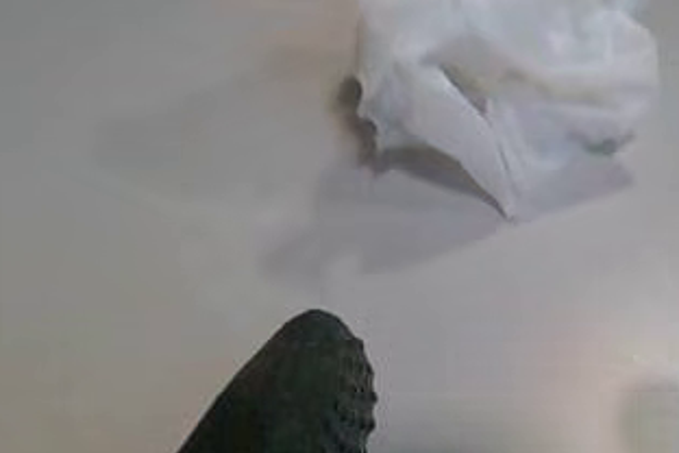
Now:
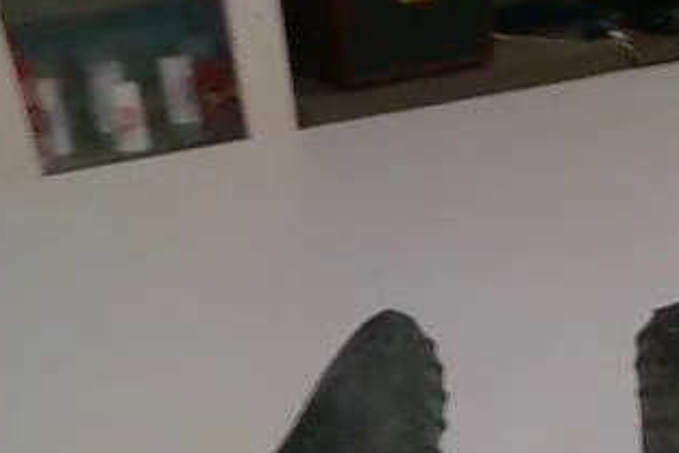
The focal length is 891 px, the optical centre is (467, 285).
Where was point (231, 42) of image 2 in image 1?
out of view
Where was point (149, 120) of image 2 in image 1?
out of view
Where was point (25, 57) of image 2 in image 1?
out of view
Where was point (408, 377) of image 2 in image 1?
on the gripper
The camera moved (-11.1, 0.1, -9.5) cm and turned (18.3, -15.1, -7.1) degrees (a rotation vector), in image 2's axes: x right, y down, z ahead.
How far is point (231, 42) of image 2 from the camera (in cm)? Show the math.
Same point in image 1: out of view, so can't triangulate
Depth by eye ≈ 98.4 cm
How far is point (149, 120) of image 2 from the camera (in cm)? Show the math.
Same point in image 1: out of view, so can't triangulate
Depth by eye ≈ 99.7 cm
